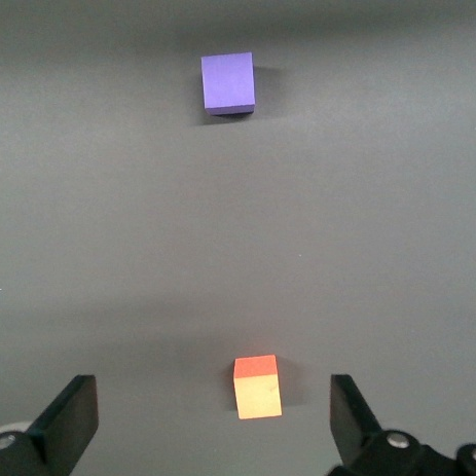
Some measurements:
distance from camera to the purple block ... 18.8 inches
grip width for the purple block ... 2.4 inches
